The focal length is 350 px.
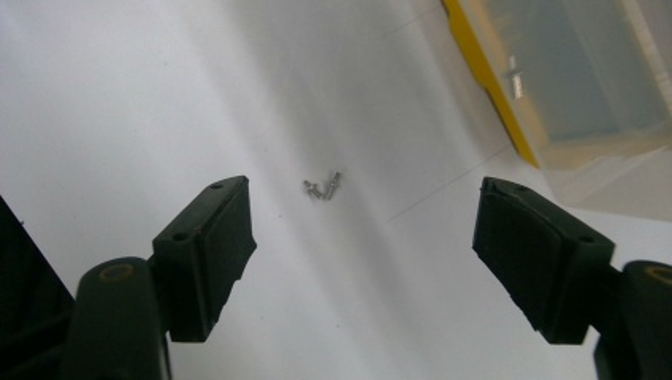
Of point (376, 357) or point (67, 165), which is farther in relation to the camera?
point (376, 357)

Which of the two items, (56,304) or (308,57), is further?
(56,304)

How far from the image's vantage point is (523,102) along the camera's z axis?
0.796 ft

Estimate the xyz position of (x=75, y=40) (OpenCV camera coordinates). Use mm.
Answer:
(-167, -96, 219)

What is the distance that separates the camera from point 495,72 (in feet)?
0.786

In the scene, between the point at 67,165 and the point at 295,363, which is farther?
the point at 295,363

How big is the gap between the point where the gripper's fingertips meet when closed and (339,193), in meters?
0.140

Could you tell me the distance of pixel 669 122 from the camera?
15.8 centimetres

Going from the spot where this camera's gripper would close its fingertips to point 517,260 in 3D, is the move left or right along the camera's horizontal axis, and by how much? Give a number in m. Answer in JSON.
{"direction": "right", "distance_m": 0.035}

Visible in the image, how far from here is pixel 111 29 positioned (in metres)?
0.223

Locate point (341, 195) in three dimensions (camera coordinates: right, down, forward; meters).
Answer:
(0.005, 0.004, 0.252)

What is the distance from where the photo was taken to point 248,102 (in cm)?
23.9

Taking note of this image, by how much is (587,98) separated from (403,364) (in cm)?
22.2

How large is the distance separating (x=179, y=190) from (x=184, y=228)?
0.579 feet

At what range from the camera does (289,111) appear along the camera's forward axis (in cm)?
24.4

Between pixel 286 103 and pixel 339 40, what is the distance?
60 mm

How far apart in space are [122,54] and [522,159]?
30.0 cm

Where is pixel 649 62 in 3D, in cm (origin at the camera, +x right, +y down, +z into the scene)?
(14.1, -5.7, 15.4)

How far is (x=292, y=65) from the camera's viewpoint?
0.243m

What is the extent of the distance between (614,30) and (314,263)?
21.4 centimetres

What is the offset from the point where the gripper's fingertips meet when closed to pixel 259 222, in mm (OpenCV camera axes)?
(-62, 16, 130)

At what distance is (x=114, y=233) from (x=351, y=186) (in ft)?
0.535

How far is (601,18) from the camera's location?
0.160m

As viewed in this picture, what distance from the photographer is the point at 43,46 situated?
8.52 inches

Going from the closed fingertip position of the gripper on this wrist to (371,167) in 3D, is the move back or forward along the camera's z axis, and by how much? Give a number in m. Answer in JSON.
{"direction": "forward", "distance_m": 0.143}
